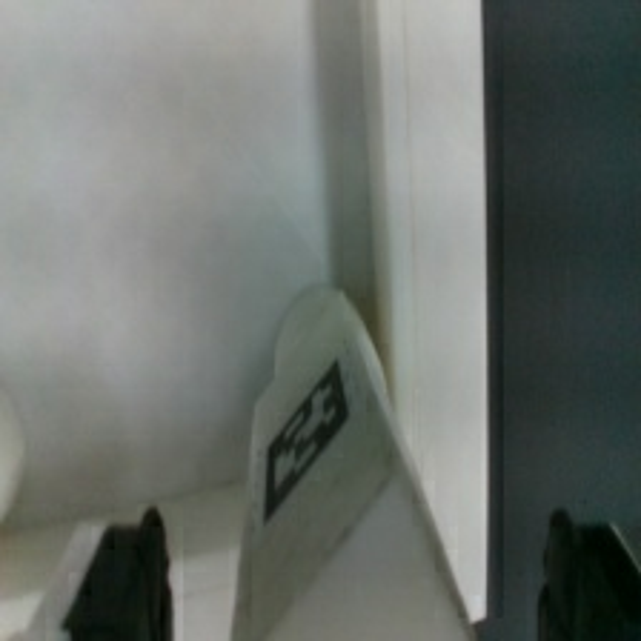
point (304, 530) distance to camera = 8cm
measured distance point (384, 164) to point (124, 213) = 8cm
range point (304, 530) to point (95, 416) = 10cm
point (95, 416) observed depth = 15cm
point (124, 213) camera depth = 14cm
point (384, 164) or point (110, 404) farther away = point (110, 404)
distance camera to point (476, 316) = 13cm
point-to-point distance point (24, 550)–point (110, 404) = 4cm
